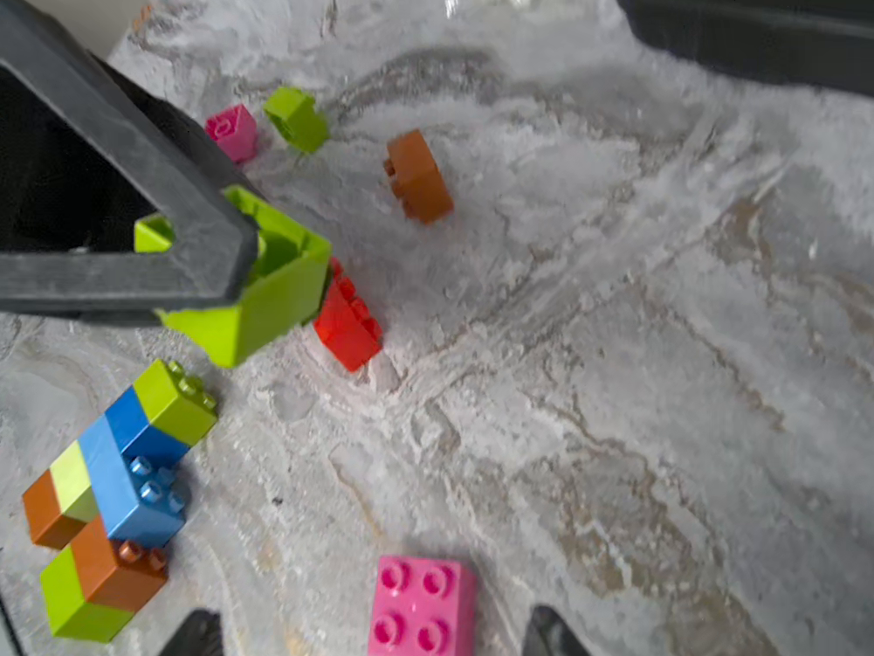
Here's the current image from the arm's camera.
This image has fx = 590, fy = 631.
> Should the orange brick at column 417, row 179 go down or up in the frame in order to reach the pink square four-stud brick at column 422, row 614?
Down
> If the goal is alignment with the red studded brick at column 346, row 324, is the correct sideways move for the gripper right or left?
Left
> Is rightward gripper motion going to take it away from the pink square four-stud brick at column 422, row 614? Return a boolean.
False
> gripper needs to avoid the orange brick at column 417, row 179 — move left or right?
Left
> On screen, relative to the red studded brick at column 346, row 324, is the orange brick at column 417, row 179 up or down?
Up
